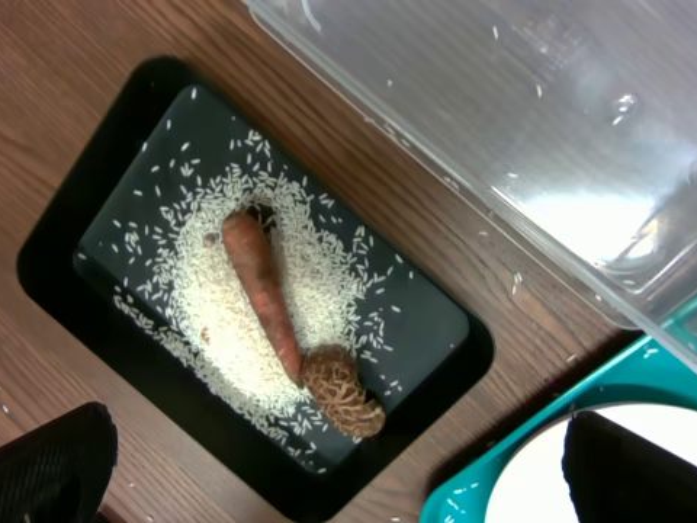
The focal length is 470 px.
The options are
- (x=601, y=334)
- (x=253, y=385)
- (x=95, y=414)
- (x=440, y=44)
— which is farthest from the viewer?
(x=253, y=385)

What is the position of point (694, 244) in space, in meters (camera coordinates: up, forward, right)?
(0.010, 0.280, 0.205)

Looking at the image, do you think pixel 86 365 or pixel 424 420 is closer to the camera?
pixel 424 420

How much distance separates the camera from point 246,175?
0.310 meters

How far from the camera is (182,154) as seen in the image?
313mm

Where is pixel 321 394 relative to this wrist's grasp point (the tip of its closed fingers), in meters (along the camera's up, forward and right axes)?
(-0.052, 0.209, -0.015)

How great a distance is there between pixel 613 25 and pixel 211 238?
0.903ft

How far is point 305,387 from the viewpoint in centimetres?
32.5

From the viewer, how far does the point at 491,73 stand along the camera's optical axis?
27.9 cm

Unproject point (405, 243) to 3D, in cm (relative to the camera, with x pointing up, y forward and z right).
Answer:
(1.2, 30.9, 3.7)

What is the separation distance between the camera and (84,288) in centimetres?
34.0

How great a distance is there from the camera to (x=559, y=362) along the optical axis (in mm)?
309

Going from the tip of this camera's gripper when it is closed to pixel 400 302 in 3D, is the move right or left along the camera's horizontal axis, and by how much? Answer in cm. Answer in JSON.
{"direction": "right", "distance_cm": 3.6}

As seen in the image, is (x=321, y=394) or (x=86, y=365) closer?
(x=321, y=394)

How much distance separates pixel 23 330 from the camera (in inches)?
14.15

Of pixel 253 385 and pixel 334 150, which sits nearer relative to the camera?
pixel 334 150

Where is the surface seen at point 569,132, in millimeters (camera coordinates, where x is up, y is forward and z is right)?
(76, 279, 130)

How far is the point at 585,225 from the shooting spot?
287mm

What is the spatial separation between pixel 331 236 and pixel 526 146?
13.1cm

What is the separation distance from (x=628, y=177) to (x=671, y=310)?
84mm

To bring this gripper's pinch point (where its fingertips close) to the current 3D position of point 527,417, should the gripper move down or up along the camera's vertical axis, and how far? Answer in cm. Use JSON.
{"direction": "down", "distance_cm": 7.1}

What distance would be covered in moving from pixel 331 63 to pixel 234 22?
0.068 m

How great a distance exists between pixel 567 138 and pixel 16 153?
372 millimetres

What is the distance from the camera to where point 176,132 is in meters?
0.311

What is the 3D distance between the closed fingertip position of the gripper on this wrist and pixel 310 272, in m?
0.223

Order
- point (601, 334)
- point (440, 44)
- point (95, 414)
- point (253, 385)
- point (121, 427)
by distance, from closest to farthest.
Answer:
1. point (95, 414)
2. point (440, 44)
3. point (601, 334)
4. point (253, 385)
5. point (121, 427)

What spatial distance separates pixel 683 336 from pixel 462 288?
0.129 m
